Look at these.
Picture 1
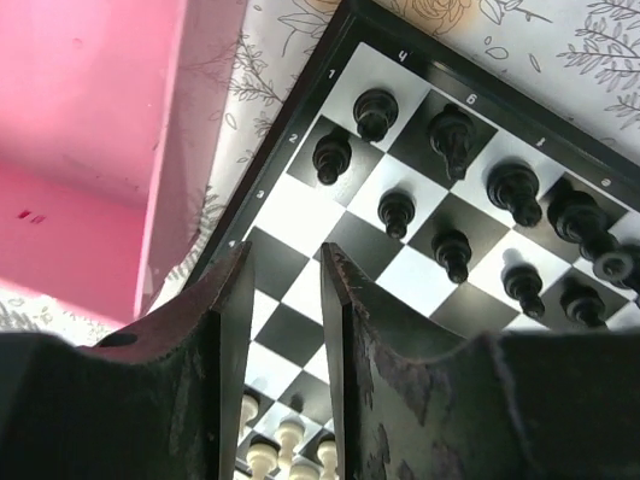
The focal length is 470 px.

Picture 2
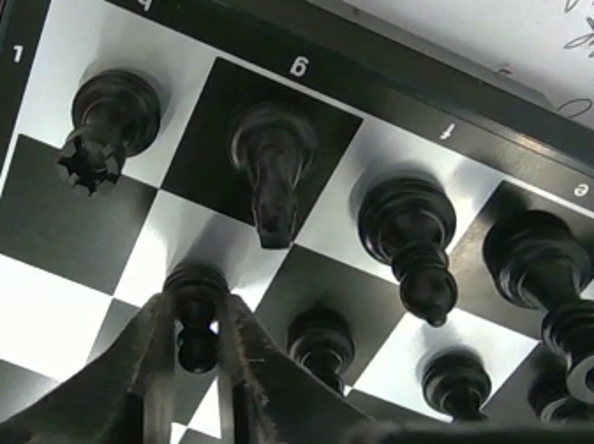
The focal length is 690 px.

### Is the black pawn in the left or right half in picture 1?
Right

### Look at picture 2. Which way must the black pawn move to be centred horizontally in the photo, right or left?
Right

